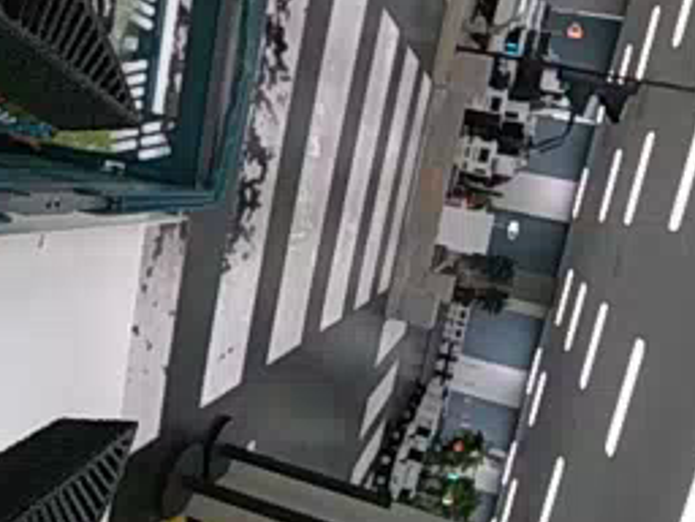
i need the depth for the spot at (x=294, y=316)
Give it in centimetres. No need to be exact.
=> 357
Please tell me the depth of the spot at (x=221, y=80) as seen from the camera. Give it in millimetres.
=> 395
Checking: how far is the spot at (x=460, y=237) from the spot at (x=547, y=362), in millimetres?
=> 5130
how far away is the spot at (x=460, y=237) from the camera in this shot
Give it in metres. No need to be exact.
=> 8.79
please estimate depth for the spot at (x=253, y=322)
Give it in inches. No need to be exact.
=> 116
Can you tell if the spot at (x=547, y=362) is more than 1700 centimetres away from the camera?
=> no
